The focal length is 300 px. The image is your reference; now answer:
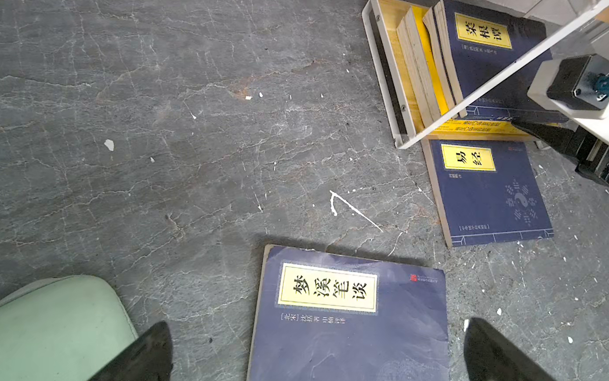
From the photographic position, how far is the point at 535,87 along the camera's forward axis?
234 millimetres

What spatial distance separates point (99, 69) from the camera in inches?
10.65

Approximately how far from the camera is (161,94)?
0.923 ft

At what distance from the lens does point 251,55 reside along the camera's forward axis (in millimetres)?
327

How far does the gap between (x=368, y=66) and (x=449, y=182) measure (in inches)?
6.86

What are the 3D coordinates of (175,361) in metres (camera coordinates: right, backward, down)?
(-0.093, -0.227, 0.114)

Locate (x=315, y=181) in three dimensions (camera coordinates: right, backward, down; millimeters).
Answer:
(12, -306, -10)

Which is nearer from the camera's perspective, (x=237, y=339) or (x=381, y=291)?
(x=237, y=339)

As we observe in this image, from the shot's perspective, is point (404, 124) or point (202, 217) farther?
point (404, 124)

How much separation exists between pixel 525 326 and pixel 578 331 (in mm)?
91

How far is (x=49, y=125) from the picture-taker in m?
0.245

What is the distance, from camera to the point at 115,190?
24.7cm

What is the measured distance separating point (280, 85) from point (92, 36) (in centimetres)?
17.8

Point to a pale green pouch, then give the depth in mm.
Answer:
[35, 356], 175 mm

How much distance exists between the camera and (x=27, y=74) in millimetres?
251

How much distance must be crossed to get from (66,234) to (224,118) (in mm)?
151

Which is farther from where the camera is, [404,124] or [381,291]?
[404,124]

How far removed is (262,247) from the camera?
0.886 ft
